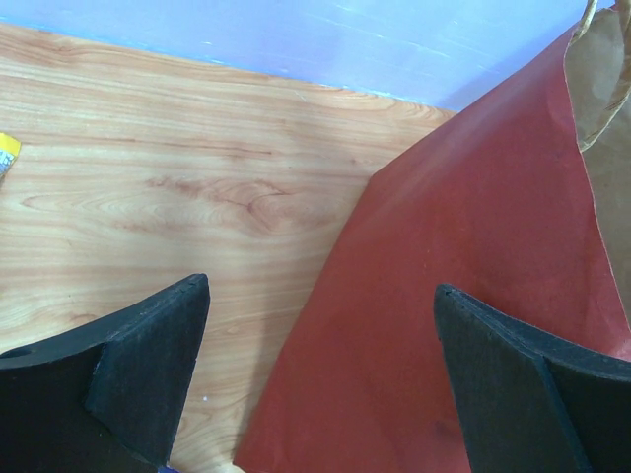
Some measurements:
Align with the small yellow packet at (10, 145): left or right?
Left
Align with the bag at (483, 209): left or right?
Right
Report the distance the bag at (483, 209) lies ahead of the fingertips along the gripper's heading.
3 centimetres
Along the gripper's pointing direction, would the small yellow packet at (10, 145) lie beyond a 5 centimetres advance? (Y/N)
Y
